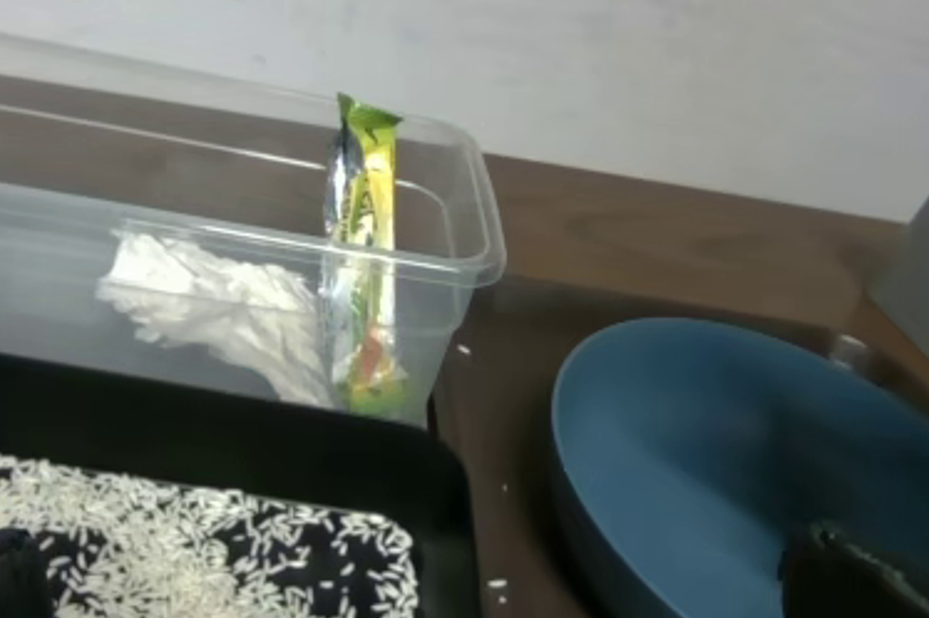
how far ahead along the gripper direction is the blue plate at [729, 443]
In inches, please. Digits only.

9

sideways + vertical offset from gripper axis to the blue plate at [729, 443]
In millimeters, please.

150 right and 163 down

